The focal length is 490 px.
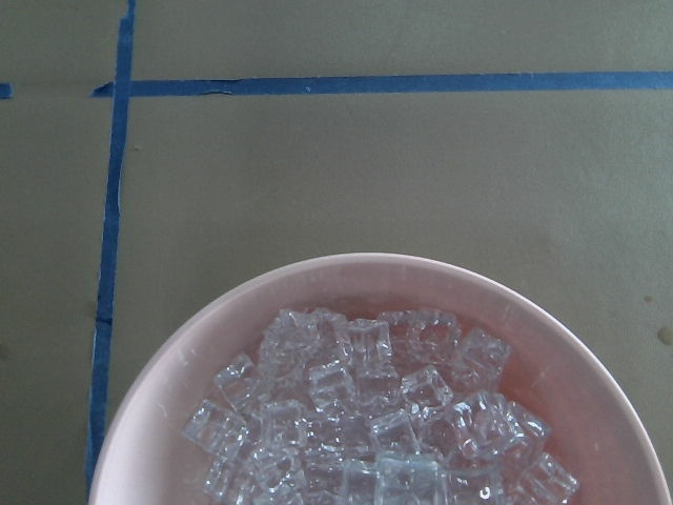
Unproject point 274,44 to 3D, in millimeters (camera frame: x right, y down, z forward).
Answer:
(-38, -125, 294)

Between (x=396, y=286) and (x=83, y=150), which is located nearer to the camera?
(x=396, y=286)

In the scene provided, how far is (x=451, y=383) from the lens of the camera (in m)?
0.223

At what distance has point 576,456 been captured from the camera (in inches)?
7.88

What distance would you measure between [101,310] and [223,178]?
0.347 feet

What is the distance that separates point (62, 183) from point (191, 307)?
0.112m

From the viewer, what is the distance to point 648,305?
10.41 inches

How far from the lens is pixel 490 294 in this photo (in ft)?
0.595

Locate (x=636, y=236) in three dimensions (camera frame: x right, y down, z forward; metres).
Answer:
(0.165, -0.008, 0.269)

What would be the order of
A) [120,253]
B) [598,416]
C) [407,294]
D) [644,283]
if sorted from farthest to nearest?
1. [120,253]
2. [644,283]
3. [407,294]
4. [598,416]

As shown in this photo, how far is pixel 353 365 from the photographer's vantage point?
0.227m

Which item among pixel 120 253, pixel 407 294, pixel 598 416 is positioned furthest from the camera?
pixel 120 253

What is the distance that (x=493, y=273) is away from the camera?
0.272 meters

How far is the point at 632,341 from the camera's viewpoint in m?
0.263

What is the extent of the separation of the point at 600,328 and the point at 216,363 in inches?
8.02

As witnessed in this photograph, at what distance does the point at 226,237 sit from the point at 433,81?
0.152 metres

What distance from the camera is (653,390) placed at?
260 millimetres

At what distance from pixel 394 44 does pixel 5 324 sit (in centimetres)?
28.5

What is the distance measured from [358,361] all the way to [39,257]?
0.673ft

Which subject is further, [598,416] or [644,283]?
[644,283]

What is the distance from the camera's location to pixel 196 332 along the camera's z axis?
184 mm

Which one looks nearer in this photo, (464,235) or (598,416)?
(598,416)

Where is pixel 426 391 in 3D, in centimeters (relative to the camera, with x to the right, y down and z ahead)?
(4.1, 6.4, 22.2)
